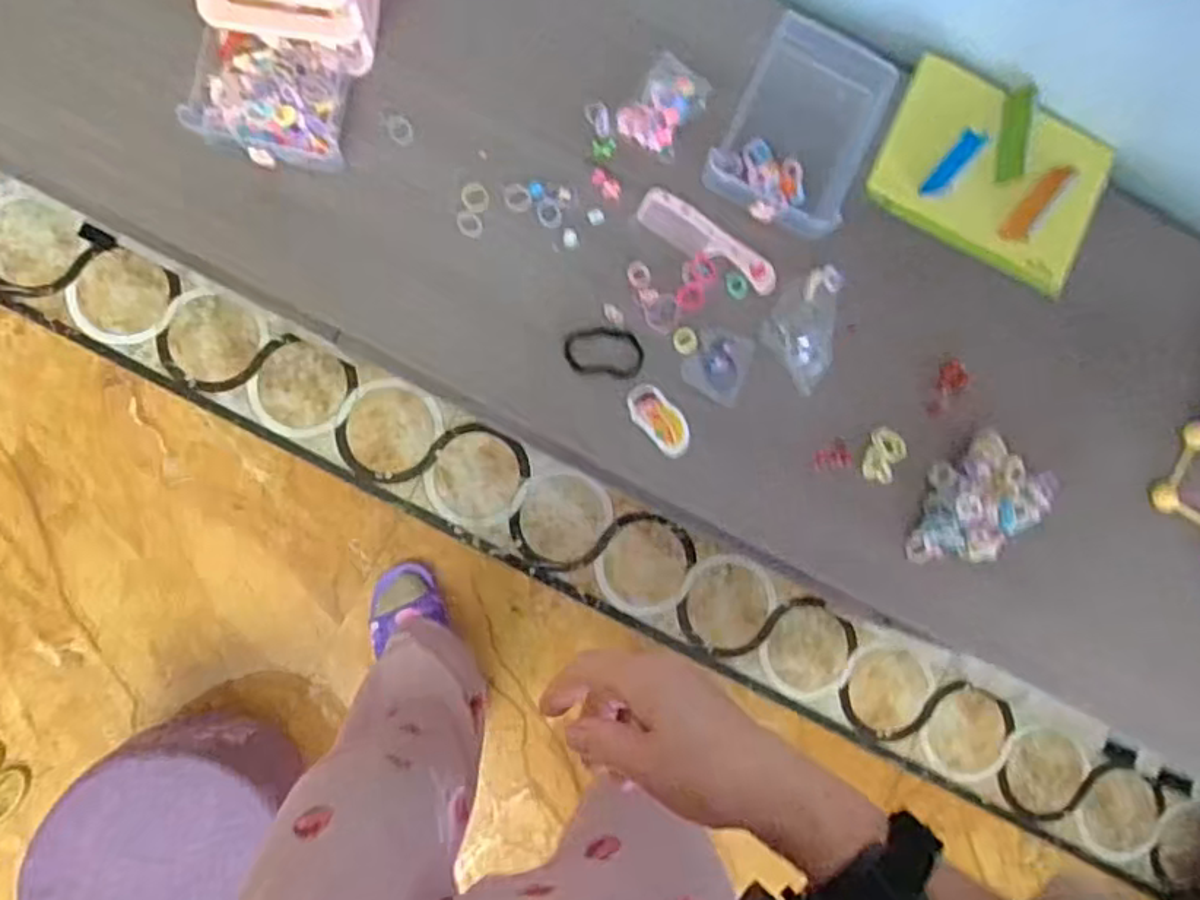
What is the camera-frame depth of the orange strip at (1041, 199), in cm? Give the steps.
Edge pixels: (1063, 165), (1008, 241)
Real size parallel to the image plane ≈ 8.9 cm
Size in the image = √((1063 − 1008)² + (241 − 165)²) = 94 px
Focal length ≈ 840 px
Distance from the camera = focal length × real size ÷ size in the image = 840 × 8.9 ÷ 94 = 79.5 cm
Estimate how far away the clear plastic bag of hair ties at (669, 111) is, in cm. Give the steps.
Edge pixels: (688, 67), (636, 146)
Real size parallel to the image plane ≈ 8.4 cm
Size in the image = √((688 − 636)² + (146 − 67)²) = 95 px
Distance from the camera = focal length × real size ÷ size in the image = 840 × 8.4 ÷ 95 = 74.3 cm
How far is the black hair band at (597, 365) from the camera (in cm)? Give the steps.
Edge pixels: (562, 347), (645, 357)
Real size parallel to the image plane ≈ 7.3 cm
Size in the image = √((645 − 562)² + (357 − 347)²) = 84 px
Distance from the camera = focal length × real size ÷ size in the image = 840 × 7.3 ÷ 84 = 73.0 cm
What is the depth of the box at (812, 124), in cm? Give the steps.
Edge pixels: (837, 32), (748, 210)
Real size parallel to the image plane ≈ 17.7 cm
Size in the image = √((837 − 748)² + (210 − 32)²) = 199 px
Distance from the camera = focal length × real size ÷ size in the image = 840 × 17.7 ÷ 199 = 74.7 cm
